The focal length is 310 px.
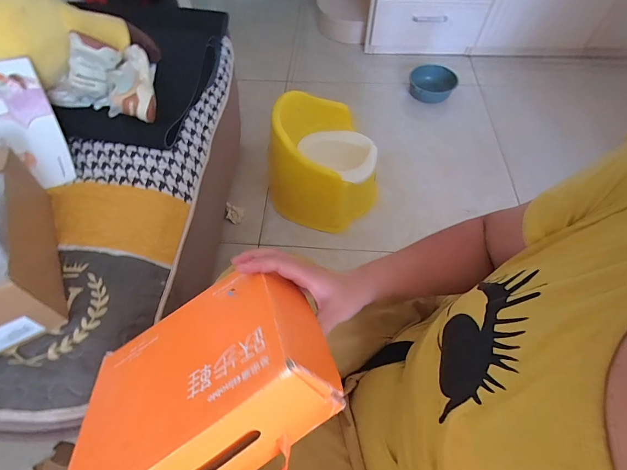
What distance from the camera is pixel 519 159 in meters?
1.515

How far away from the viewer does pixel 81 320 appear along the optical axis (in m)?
0.395

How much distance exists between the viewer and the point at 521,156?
1.514 m

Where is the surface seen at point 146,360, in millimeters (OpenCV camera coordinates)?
(-167, 126, 310)

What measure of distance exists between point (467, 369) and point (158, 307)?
1.327ft

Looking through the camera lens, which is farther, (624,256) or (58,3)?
(58,3)

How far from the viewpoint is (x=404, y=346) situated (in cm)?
41.3

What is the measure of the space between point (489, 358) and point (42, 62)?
0.839m

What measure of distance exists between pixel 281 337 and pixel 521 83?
165.7 cm

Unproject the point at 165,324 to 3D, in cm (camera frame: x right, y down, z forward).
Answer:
(-16.1, 9.7, 33.8)

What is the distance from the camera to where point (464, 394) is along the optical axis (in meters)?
0.253

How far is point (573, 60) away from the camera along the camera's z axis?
1.427 metres

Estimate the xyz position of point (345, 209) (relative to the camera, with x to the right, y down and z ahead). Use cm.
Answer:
(9.1, -7.3, 89.8)

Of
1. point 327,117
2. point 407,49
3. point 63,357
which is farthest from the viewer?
point 407,49

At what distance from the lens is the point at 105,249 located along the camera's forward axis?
18.15 inches

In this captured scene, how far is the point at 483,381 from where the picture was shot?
0.243 metres

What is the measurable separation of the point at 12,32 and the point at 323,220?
75.3 centimetres

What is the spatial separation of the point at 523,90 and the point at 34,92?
171.3 cm

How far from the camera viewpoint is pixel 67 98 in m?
0.594

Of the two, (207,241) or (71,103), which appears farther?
(207,241)

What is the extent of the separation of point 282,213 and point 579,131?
4.900 ft

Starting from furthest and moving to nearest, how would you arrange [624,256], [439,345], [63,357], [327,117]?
[327,117]
[63,357]
[439,345]
[624,256]

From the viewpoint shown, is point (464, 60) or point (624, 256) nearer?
point (624, 256)
